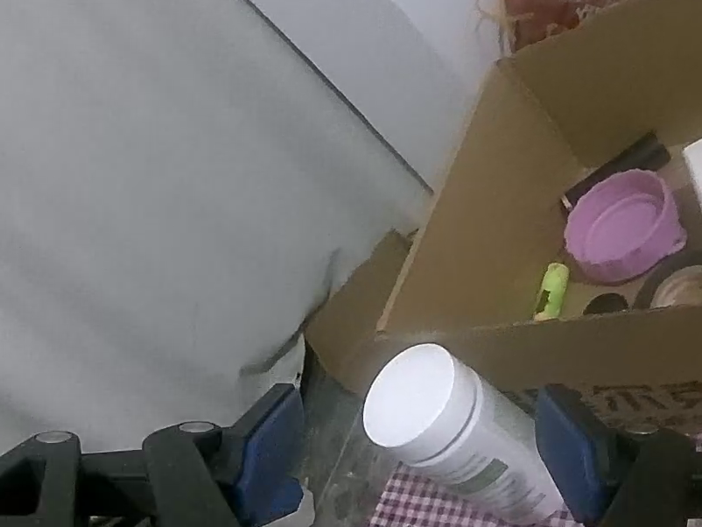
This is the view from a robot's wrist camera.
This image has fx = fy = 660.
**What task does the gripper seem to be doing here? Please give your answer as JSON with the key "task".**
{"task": "picking up or placing a bottle beside an open box"}

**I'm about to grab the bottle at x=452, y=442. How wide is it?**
4.9 cm

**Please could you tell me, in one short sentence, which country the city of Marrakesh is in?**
Marrakesh is in Morocco.

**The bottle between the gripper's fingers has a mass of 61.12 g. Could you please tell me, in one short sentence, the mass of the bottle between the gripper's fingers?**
The bottle has a mass of 61.12 g.

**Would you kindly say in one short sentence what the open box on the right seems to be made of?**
The box seems to be made of cardboard.

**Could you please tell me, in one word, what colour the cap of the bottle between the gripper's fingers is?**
White

